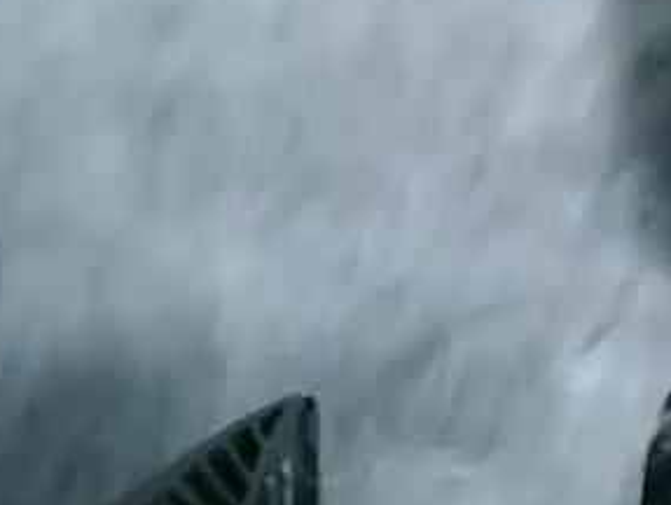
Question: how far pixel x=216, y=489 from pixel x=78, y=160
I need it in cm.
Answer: Estimated: 9.9 centimetres.

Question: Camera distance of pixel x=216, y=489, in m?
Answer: It's 0.111 metres away.

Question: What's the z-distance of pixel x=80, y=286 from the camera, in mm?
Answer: About 183 millimetres from the camera.

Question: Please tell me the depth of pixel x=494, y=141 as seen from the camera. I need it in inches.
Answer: Approximately 7.8 inches.

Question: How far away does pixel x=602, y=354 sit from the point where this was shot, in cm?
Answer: It's 18.1 centimetres away.

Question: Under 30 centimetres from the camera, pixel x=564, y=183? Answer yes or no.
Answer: Yes

